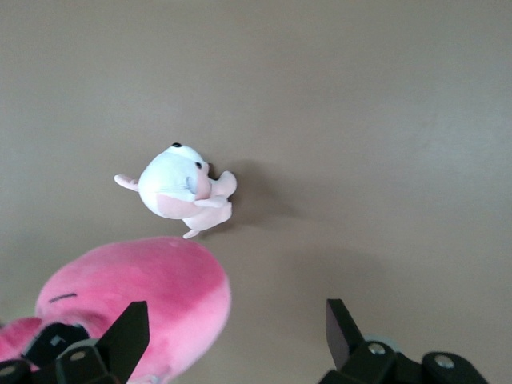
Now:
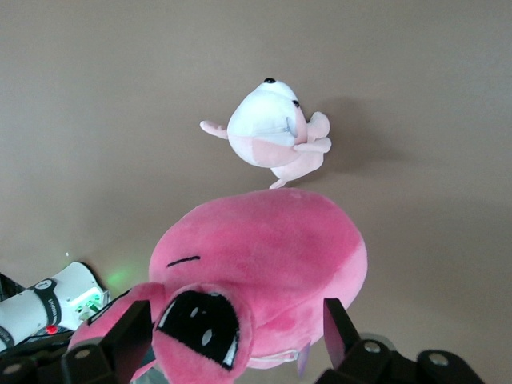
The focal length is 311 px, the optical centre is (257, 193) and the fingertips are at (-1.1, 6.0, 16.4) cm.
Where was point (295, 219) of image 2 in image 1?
[164, 264]
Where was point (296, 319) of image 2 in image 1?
[153, 348]
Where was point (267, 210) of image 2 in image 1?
[144, 255]
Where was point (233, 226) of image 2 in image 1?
[110, 268]
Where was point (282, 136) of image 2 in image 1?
[183, 192]
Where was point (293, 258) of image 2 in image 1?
[154, 296]
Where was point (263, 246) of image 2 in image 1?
[131, 286]
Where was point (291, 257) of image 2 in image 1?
[153, 295]
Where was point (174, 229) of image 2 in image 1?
[63, 269]
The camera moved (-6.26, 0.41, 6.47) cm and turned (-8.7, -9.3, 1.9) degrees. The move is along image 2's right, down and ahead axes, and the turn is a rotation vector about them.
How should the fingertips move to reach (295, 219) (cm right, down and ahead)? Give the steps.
In image 1: (164, 264)
Lens distortion: small
Without the rotation = (164, 264) rotated by (8.7, 9.3, -1.9) degrees = (220, 216)
Shift in x = 220 - 295 = -75 px
Pixels from centre = 220 - 257 = -37 px
Depth = (focal length × move right - pixels from centre × move ahead) / shift = (311 × (-6.26) - (-37) × 6.47) / (-75) = (-1946.86 - (-239.39)) / (-75) = -1707.47 / (-75) = 22.8 cm
Right of the camera = (x - centre x) × depth / focal length = (295 - 257) × 22.8 / 311 = 2.8 cm
Down from the camera = (y - centre y) × depth / focal length = (219 - 193) × 22.8 / 311 = 1.9 cm
Offset = (right, down, depth) - fingertips = (2.8, 1.9, 22.8) - (-1.1, 6.0, 16.4) = (3.9, -4.1, 6.4) cm
Between the fingers? no
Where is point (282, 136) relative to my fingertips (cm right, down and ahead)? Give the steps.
In image 1: (183, 192)
Lens distortion: small
Without the rotation = (183, 192) rotated by (8.7, 9.3, -1.9) degrees = (234, 147)
Shift in x = 234 - 282 = -48 px
Pixels from centre = 234 - 257 = -23 px
Depth = (focal length × move right - pixels from centre × move ahead) / shift = (311 × (-6.26) - (-23) × 6.47) / (-48) = (-1946.86 - (-148.81)) / (-48) = -1798.05 / (-48) = 37.5 cm
Right of the camera = (x - centre x) × depth / focal length = (282 - 257) × 37.5 / 311 = 3.0 cm
Down from the camera = (y - centre y) × depth / focal length = (136 - 193) × 37.5 / 311 = -6.9 cm
Offset = (right, down, depth) - fingertips = (3.0, -6.9, 37.5) - (-1.1, 6.0, 16.4) = (4.1, -12.9, 21.1) cm
Between the fingers? no
